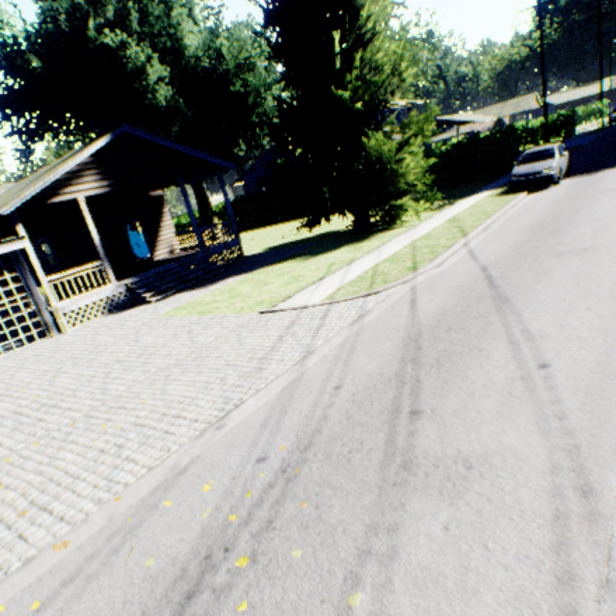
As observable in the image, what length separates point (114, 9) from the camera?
29862 mm

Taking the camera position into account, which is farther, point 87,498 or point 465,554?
point 87,498

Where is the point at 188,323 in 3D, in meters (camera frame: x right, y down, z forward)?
(-3.48, 0.50, 12.93)

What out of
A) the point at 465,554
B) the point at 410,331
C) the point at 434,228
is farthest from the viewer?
the point at 434,228

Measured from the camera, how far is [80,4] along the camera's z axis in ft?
104

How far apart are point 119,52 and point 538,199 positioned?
26.2m

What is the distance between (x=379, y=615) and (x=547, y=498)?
172cm

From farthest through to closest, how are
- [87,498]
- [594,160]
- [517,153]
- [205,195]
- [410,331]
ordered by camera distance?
[205,195]
[517,153]
[594,160]
[410,331]
[87,498]

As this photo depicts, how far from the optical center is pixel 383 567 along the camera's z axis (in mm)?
3327

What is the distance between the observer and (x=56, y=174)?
1598 centimetres

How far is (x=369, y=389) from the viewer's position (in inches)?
245

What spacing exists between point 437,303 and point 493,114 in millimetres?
80557

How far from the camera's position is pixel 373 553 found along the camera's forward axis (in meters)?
3.48

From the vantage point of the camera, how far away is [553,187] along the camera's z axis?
20436 millimetres

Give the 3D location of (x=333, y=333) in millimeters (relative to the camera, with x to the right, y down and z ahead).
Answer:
(485, 535, 8844)

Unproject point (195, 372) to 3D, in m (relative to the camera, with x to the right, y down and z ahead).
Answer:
(-2.19, 1.28, 8.57)

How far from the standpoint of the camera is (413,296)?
993 centimetres

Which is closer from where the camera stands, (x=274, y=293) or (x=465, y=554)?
(x=465, y=554)

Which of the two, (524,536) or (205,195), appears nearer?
(524,536)

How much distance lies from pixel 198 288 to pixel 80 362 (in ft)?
24.1

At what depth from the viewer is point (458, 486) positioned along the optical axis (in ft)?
13.2

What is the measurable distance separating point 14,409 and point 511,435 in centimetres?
970

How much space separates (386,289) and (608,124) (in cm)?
6164
